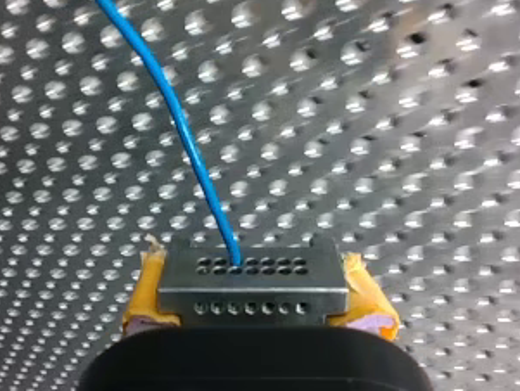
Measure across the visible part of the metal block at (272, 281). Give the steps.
Actual size ≈ 4.0 cm
Endpoints: (161, 281), (344, 281)
Size in the image = 344 − 161 = 183 px
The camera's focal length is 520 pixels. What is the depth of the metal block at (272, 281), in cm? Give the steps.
Distance = focal length × actual size / size in the image = 520 × 4.0 / 183 = 11.4 cm
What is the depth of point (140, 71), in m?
0.228
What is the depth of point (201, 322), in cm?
11.4
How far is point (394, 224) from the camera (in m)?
0.238
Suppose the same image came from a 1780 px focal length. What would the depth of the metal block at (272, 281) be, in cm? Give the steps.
Distance = focal length × actual size / size in the image = 1780 × 4.0 / 183 = 38.9 cm
